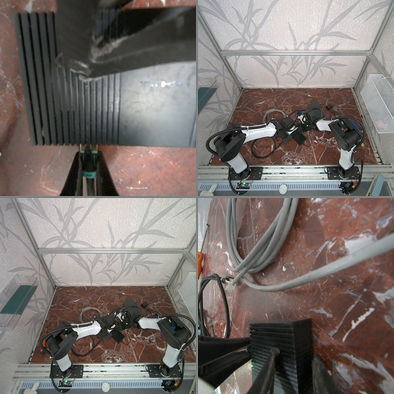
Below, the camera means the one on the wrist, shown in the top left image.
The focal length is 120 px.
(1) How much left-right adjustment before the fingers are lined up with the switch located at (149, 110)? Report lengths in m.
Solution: right: 0.031 m
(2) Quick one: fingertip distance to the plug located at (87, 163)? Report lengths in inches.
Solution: 0.4 in
